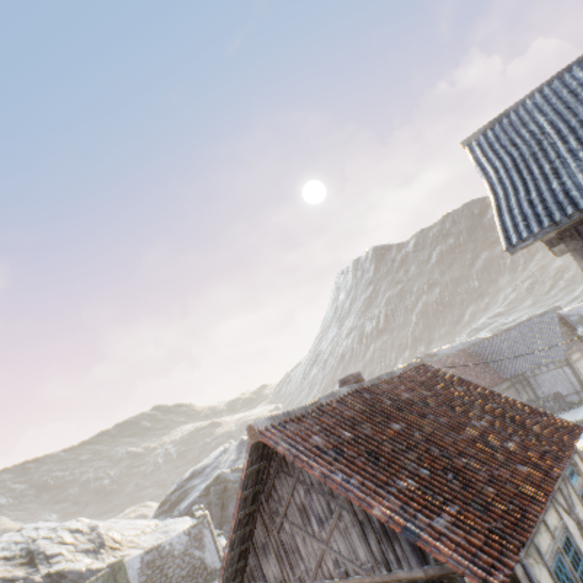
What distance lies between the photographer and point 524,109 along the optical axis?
33.4 feet

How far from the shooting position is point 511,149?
9856mm

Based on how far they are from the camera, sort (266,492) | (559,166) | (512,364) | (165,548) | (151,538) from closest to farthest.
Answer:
(559,166) < (266,492) < (165,548) < (151,538) < (512,364)

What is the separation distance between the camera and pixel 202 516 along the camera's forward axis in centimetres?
2786

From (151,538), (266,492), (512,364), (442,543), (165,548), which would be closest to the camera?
(442,543)

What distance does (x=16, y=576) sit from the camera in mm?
25677

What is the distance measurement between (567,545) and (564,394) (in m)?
28.1

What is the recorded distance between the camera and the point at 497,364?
1415 inches

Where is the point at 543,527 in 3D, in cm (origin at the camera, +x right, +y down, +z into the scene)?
(409, 386, 826)

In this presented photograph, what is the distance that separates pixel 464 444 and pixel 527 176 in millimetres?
5430

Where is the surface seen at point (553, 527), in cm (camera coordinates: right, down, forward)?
(440, 399, 854)

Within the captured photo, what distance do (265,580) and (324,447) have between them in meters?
3.23

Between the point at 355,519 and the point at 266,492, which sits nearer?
the point at 355,519

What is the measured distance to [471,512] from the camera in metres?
7.72

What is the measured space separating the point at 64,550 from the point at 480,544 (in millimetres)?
30480

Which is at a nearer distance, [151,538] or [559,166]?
[559,166]

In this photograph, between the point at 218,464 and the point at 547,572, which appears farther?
the point at 218,464

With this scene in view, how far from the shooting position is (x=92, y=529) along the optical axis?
3227 centimetres

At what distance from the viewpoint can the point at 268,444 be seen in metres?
8.41

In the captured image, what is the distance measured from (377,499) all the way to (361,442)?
165 centimetres

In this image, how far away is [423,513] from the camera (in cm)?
738

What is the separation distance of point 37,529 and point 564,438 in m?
35.4

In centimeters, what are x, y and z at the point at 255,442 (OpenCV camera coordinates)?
(-73, 279, 874)
